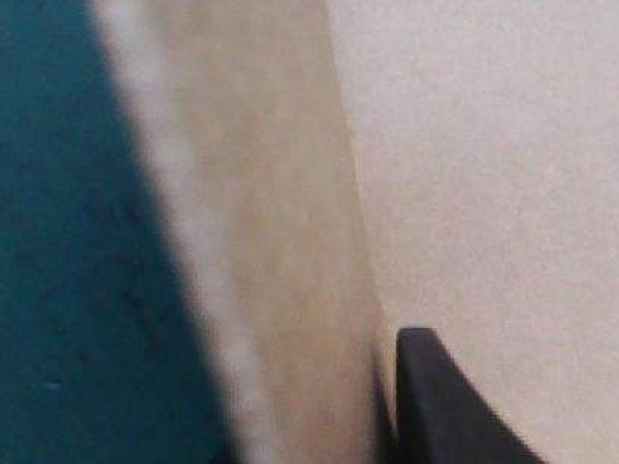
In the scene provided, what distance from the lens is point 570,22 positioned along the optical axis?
13.8 centimetres

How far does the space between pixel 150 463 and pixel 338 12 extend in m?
0.11

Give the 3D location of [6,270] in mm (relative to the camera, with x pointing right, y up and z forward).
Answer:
(-61, -8, 159)

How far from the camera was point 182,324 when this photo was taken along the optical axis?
16.2 centimetres

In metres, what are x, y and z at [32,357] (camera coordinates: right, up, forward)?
(-0.058, -0.026, 0.166)

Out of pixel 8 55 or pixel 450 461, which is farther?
pixel 8 55

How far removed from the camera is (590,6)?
137 mm

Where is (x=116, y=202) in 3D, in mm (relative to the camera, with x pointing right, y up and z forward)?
(-38, 6, 152)

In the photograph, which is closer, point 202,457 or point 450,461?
point 450,461

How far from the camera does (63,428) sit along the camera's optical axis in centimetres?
17.2

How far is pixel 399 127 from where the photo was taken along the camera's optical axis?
0.14 m

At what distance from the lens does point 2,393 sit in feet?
0.55

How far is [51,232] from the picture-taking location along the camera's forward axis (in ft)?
0.51

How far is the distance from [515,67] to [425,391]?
0.07 meters

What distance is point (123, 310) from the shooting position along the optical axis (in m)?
0.16

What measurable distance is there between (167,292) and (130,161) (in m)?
0.03

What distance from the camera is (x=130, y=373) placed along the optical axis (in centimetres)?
16.6

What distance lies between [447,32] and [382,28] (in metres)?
0.01

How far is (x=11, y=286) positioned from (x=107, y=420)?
36 millimetres
